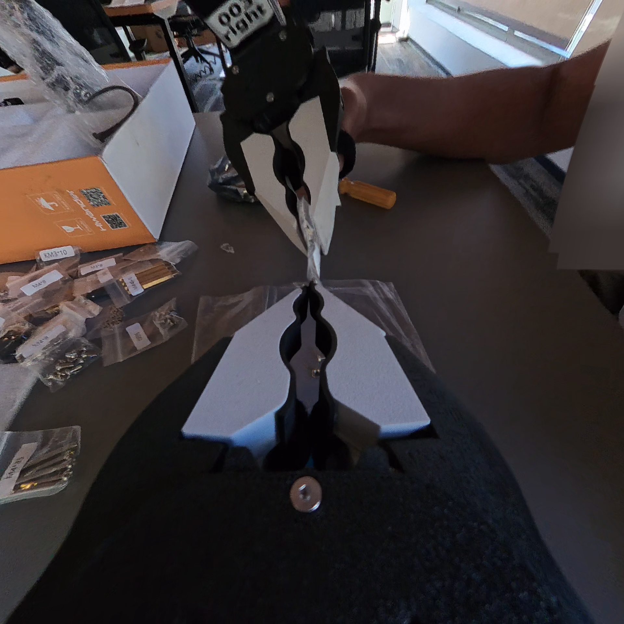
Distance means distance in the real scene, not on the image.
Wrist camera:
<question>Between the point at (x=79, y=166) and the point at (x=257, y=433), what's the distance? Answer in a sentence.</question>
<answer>The distance of the point at (x=79, y=166) from the point at (x=257, y=433) is about 26.6 centimeters.</answer>
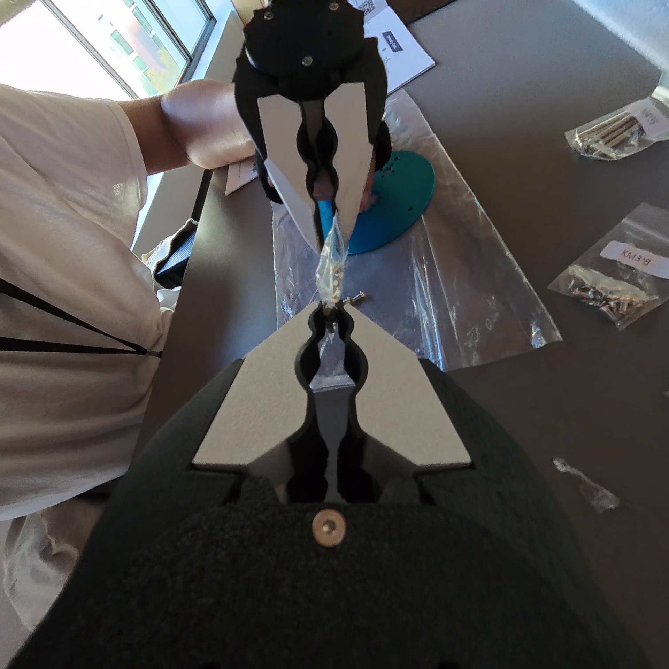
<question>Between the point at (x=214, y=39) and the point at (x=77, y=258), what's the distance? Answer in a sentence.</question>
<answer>The distance of the point at (x=214, y=39) from the point at (x=77, y=258) is about 440.1 centimeters.</answer>
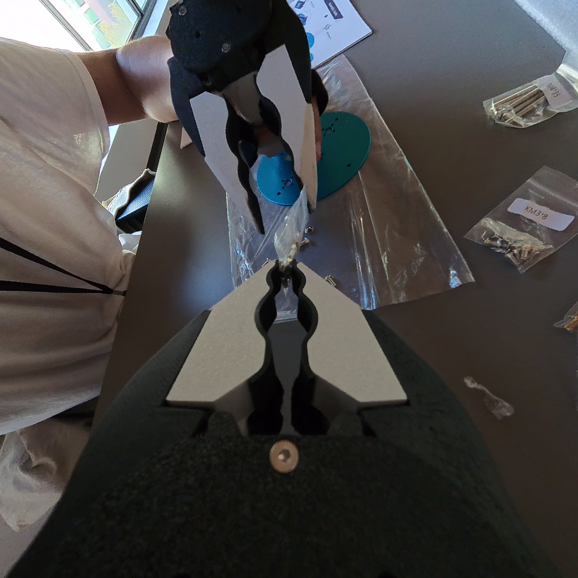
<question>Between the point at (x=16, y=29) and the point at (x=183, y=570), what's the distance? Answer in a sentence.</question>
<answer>The distance of the point at (x=16, y=29) from the point at (x=183, y=570) is about 293.9 centimeters.</answer>
